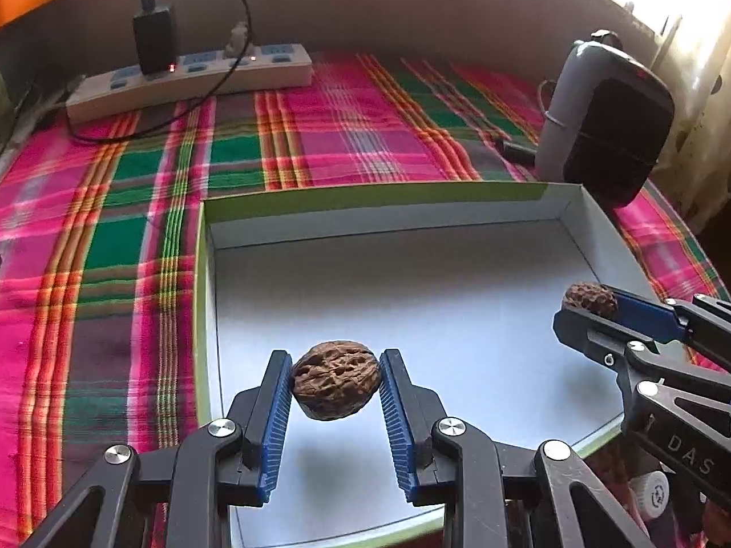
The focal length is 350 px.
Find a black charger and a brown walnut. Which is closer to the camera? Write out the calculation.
Black charger: pixel (155, 34), depth ≈ 24.4 cm
Brown walnut: pixel (336, 387), depth ≈ 10.5 cm
Comparison: 10.5 < 24.4
Answer: brown walnut
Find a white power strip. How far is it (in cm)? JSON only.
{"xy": [192, 79], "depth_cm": 27.3}
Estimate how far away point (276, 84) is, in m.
0.301
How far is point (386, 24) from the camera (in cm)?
39.4
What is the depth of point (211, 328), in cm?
13.9
